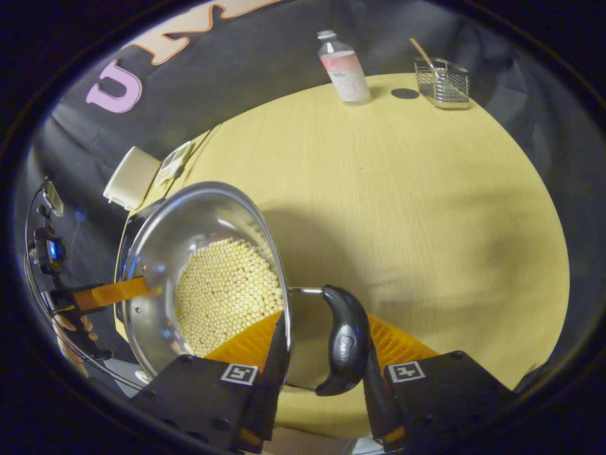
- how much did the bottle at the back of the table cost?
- can't tell from the photo
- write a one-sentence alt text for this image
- Fisheye view of a gripper and a tilted metal vessel holding small pale balls over a light wood table.
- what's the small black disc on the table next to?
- It's between the bottle with the pink label and the wire basket.
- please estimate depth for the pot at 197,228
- 222 millimeters from the camera.
